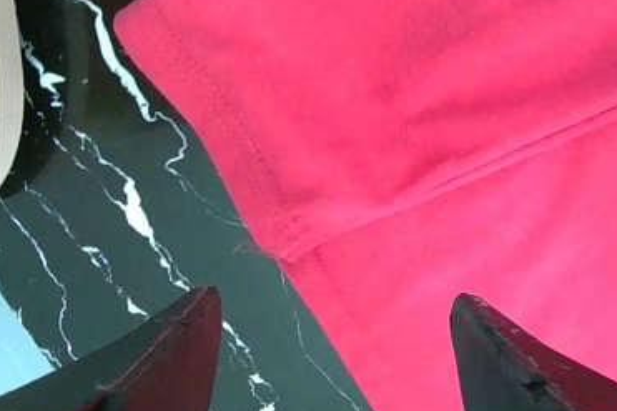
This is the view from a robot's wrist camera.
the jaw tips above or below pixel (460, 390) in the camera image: above
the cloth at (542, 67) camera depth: 0.222 m
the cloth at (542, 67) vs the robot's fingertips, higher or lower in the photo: higher
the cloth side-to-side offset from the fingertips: 0.070 m to the right
